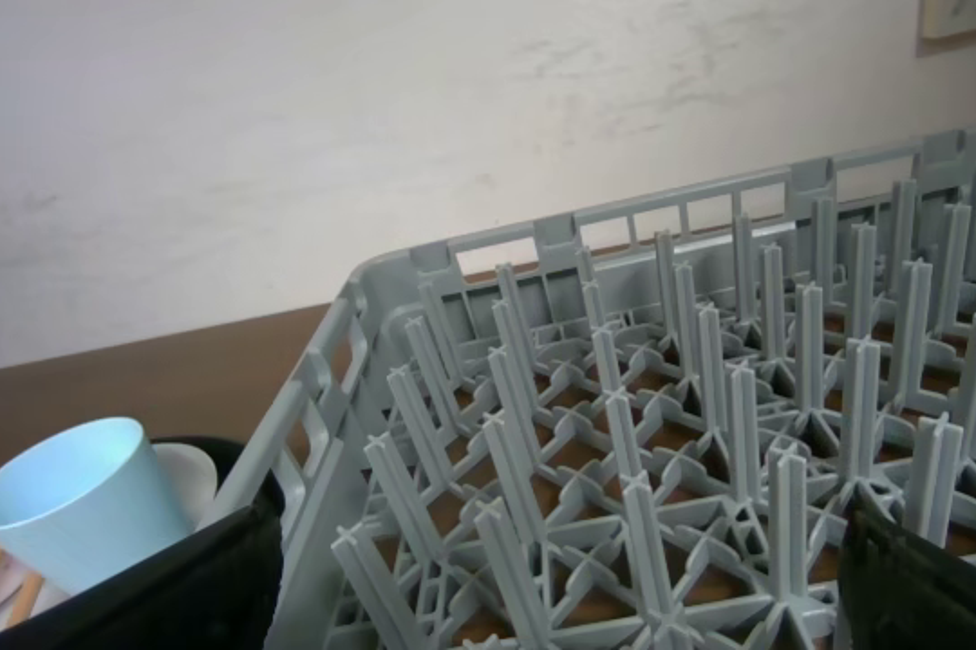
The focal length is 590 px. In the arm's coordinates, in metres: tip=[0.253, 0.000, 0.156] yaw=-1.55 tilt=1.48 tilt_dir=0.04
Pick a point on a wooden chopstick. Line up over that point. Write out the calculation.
Wooden chopstick: pixel (29, 593)
Spot straight below the gripper: below the picture
Gap right in the picture ≈ -0.337 m
Gap up in the picture ≈ 0.141 m
Picture right, in the arm's axes = (cos(yaw), sin(yaw)) = (cos(-1.55), sin(-1.55)) = (0.021, -1.000)
Picture up, in the arm's axes = (-sin(yaw), cos(yaw)) = (1.000, 0.021)
Move = gap right × picture right + gap up × picture up = -0.337 × (0.021, -1.000) + 0.141 × (1.000, 0.021) = (0.134, 0.340) m
Goal = tip + move = (0.253, 0.000) + (0.134, 0.340) = (0.387, 0.340) m
Distance to move = √(0.134² + 0.340²) = 0.365 m
Lined up to begin with (within 0.02 m)? 0.365 ≥ 0.02, so no
